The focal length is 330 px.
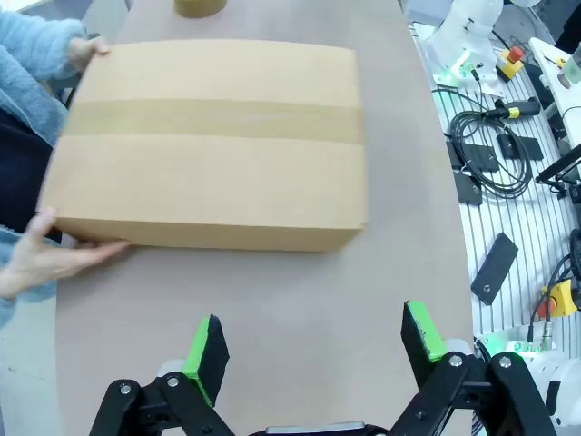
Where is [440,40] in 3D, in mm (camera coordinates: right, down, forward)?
(381, -456, 676)

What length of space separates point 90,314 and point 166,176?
23.4 centimetres

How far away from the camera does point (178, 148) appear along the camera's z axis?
324mm

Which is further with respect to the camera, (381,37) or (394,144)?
(381,37)

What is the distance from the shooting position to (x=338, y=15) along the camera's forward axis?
22.36 inches

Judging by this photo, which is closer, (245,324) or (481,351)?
(245,324)

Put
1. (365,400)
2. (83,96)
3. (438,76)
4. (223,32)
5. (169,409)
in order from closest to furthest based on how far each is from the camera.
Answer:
(169,409) < (83,96) < (365,400) < (223,32) < (438,76)

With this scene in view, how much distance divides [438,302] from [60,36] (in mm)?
691

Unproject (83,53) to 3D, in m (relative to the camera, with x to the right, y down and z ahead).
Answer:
(-0.300, -0.247, 0.370)

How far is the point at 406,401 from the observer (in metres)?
0.371

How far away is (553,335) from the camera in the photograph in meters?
0.542

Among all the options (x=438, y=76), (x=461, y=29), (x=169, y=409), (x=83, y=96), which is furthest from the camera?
(x=438, y=76)

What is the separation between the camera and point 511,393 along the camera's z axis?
7.1cm

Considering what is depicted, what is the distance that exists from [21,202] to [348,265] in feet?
1.617

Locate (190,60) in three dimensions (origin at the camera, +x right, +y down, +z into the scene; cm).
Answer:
(-12.2, -20.0, 36.1)

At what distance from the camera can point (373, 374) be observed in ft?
1.250

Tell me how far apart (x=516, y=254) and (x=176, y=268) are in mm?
674

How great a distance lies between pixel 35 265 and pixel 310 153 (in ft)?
1.125

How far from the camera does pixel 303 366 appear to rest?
38.0 cm

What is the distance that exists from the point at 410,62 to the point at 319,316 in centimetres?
48.3

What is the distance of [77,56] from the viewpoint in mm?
378

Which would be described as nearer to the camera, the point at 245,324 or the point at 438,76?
the point at 245,324

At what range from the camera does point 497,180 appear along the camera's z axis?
25.29 inches
